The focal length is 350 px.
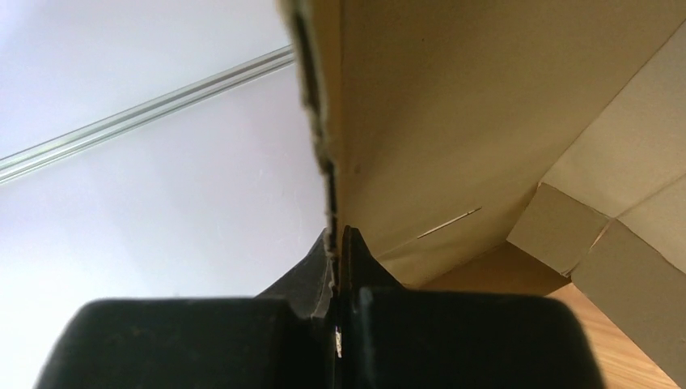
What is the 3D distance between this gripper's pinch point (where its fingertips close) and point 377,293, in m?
0.115

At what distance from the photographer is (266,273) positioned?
0.740 metres

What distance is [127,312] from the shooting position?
33 mm

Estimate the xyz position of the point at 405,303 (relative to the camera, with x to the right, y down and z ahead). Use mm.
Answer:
(6, 11, 33)

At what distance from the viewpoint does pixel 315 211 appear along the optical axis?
773mm

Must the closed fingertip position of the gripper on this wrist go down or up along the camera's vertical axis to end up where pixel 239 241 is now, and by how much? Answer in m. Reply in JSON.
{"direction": "down", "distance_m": 0.087}

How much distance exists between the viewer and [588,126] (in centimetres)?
25.4

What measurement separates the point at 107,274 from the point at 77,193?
176 millimetres

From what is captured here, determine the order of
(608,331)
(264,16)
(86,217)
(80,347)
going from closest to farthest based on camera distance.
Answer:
1. (80,347)
2. (608,331)
3. (264,16)
4. (86,217)

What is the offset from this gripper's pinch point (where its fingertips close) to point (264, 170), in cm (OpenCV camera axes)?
(-16.0, -6.6, 61.5)

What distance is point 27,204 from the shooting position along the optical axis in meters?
0.678

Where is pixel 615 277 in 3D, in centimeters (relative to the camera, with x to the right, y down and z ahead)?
(22.1, 6.8, 27.5)

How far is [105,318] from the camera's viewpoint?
33 mm

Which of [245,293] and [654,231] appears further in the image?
[245,293]

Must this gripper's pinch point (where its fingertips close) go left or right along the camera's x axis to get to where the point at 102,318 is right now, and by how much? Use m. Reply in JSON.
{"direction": "left", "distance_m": 0.017}

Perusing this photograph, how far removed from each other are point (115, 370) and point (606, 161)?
1.053ft

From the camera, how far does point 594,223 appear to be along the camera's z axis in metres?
0.288

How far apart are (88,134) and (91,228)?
0.190 m

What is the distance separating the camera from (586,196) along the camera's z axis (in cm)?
28.6

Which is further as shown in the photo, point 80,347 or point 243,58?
point 243,58

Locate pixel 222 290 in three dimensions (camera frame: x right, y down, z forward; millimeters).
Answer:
(-245, 204, 721)

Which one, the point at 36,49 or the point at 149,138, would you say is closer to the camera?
the point at 36,49

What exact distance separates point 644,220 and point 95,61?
715 millimetres

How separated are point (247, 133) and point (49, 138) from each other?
1.249ft

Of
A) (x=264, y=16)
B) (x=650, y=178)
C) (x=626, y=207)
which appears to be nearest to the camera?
(x=650, y=178)

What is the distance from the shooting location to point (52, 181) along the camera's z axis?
0.690 metres

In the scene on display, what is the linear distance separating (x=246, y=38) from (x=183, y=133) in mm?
242
